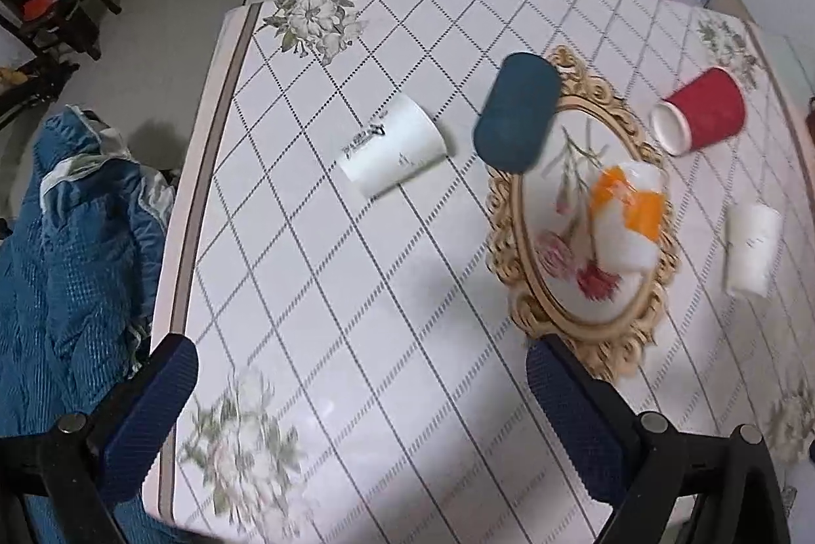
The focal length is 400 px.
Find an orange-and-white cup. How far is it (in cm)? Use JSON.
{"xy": [626, 216], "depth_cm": 28.5}
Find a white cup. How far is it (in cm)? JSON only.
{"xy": [394, 157], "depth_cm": 35.6}
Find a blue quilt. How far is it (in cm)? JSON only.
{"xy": [75, 272], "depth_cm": 69.0}
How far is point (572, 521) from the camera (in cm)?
26.2
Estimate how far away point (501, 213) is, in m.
0.375
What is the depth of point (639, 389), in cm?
29.3
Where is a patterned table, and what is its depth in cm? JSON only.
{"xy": [331, 338], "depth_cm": 36.6}
